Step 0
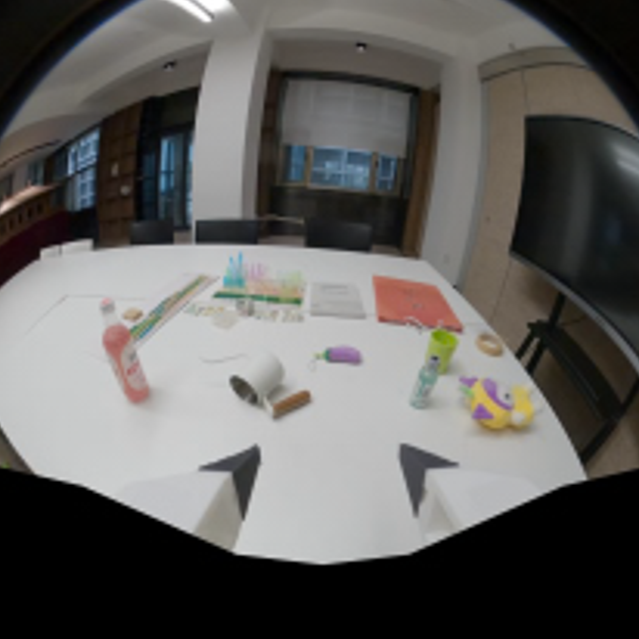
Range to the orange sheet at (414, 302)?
93.5 cm.

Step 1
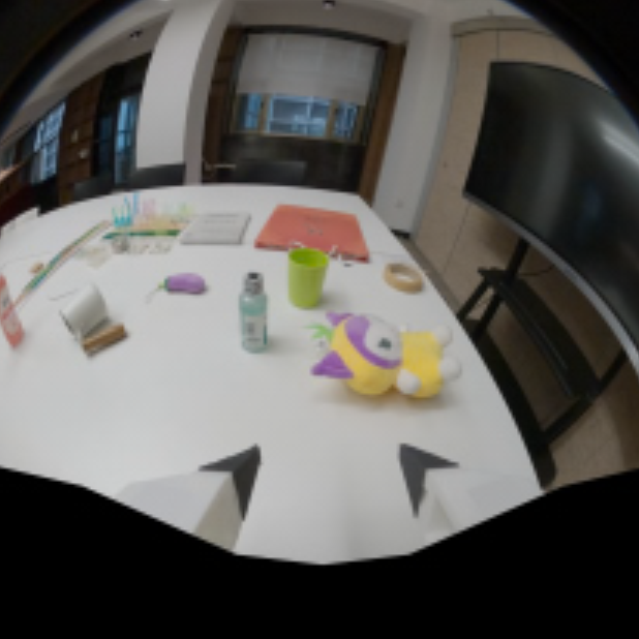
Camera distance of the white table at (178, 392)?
31.8 cm.

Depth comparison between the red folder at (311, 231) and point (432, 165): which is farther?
Point (432, 165).

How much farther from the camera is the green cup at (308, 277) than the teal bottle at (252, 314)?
9.6 cm.

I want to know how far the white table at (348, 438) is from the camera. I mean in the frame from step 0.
44.7 cm.

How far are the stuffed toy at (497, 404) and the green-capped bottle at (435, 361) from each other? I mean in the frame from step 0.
16.4 cm.

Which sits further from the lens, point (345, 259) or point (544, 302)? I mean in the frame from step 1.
Point (544, 302).

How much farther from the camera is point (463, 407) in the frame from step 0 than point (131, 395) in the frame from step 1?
22.3 cm.

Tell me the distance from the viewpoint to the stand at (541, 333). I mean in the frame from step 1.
77.7 cm.

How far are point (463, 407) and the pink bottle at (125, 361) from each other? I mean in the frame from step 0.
69.5 cm.

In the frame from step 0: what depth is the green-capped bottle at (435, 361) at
46.6 cm.

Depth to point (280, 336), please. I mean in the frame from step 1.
43.1 cm.

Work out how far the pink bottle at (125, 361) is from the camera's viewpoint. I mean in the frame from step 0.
40.0 cm.

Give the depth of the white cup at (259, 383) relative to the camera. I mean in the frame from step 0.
47.0 cm.

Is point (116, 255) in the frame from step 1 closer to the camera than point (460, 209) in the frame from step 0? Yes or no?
Yes.

